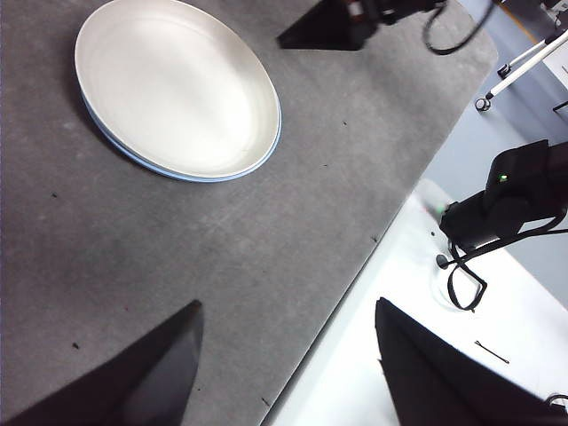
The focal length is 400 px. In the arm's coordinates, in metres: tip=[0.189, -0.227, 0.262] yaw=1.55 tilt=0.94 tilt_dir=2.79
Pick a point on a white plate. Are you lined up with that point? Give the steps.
White plate: pixel (176, 89)
Where the gripper would land if lowered straight down: (167, 391)
Offset right in the picture ≈ -0.036 m (as if seen from straight overhead; perspective puts the point's pixel right of the landing spot)
Offset up in the picture ≈ 0.287 m
Picture right, in the arm's axes = (cos(yaw), sin(yaw)) = (cos(1.55), sin(1.55)) = (0.021, 1.000)
Picture up, in the arm's axes = (-sin(yaw), cos(yaw)) = (-1.000, 0.021)
Move = offset right · picture right + offset up · picture up = -0.036 · (0.021, 1.000) + 0.287 · (-1.000, 0.021) = (-0.288, -0.030) m
New position = tip + move = (0.189, -0.227) + (-0.288, -0.030) = (-0.099, -0.257) m
Length of the move = √((-0.288)² + (-0.030)²) = 0.290 m
Lined up (within 0.02 m)? 0.290 ≥ 0.02, so no
